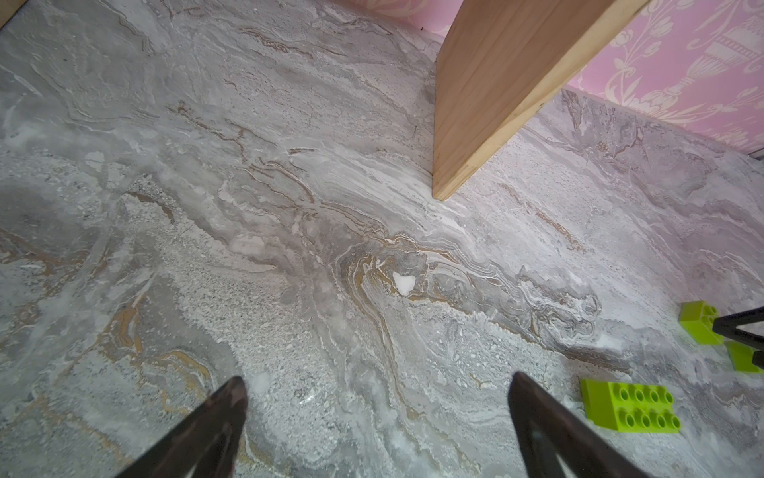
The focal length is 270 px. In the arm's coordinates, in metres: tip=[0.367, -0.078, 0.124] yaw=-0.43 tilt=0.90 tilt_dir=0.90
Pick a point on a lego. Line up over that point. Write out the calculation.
Lego: pixel (624, 407)
Where the gripper would land: (333, 370)
Gap right in the image ≈ 0.224 m
Gap up in the image ≈ -0.026 m
Image right, in the arm's axes = (cos(yaw), sin(yaw)) = (cos(-0.43), sin(-0.43)) = (0.909, -0.417)
Image up, in the arm's axes = (-sin(yaw), cos(yaw)) = (0.417, 0.909)
Move = gap right × image right + gap up × image up = 0.224 × (0.909, -0.417) + (-0.026) × (0.417, 0.909) = (0.193, -0.117) m
Goal = tip + move = (0.367, -0.078) + (0.193, -0.117) = (0.560, -0.195) m
Length of the move = √(0.193² + (-0.117)²) = 0.226 m
Lined up before moving (within 0.02 m)? 0.226 ≥ 0.02, so no
